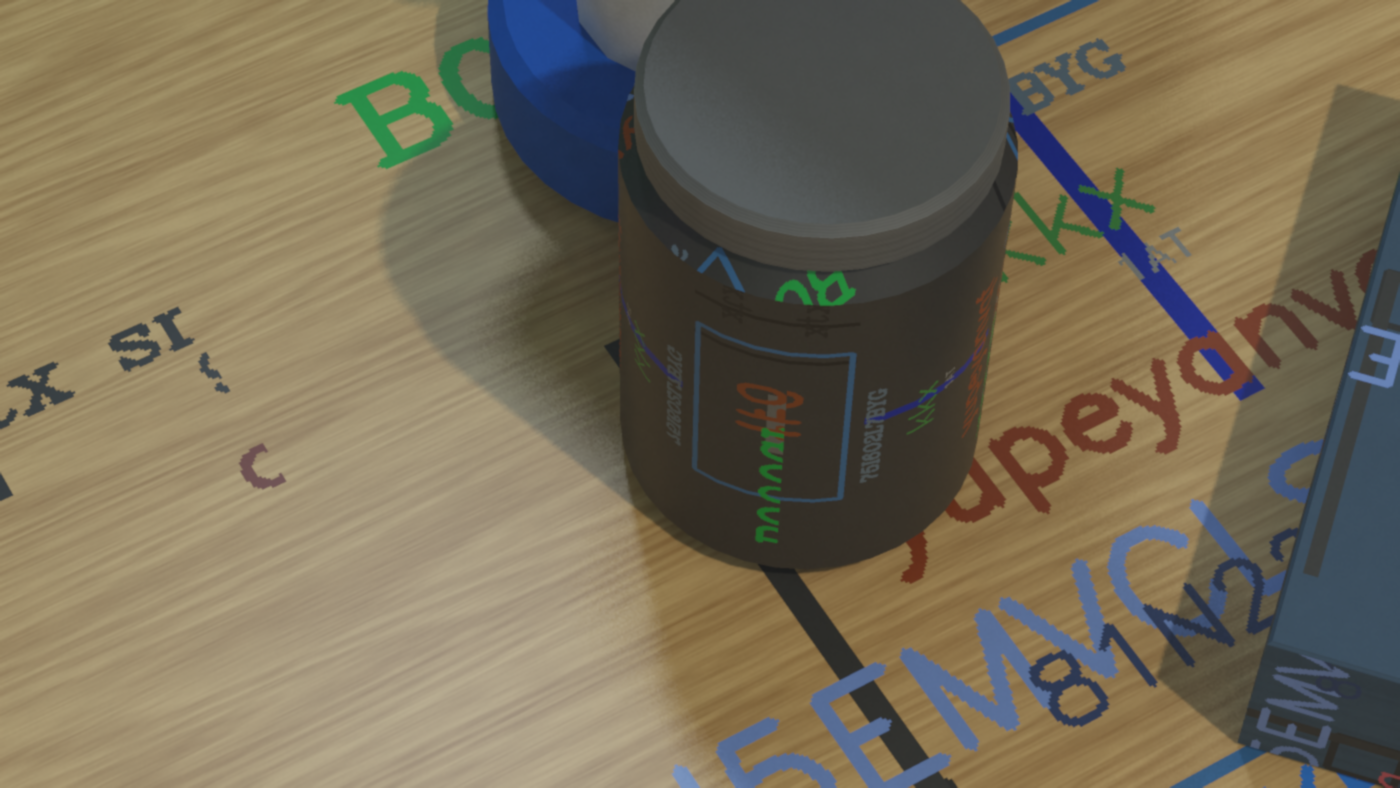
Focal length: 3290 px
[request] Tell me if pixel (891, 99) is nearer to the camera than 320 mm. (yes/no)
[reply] no
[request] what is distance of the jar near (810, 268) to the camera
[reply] Approximately 666 mm.
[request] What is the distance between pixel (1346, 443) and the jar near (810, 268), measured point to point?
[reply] Approximately 141 mm.
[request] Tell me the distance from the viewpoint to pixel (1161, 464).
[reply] 779 mm.
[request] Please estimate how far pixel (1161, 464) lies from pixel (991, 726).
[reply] They're about 84 mm apart.
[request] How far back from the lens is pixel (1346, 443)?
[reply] Roughly 729 mm.
